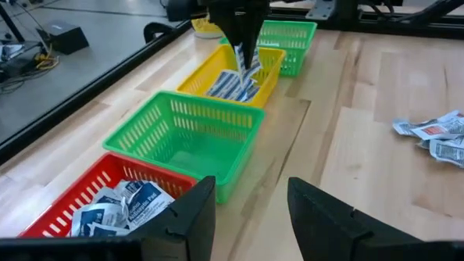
<question>In the picture, is moving to the white packet at (101, 213) from the centre a move away from or towards the right edge?</question>
<answer>away from</answer>
<question>With pixel columns counted from the left edge, is the centre column minus the white packet at (101, 213)'s column positive or negative?</question>
<answer>positive</answer>
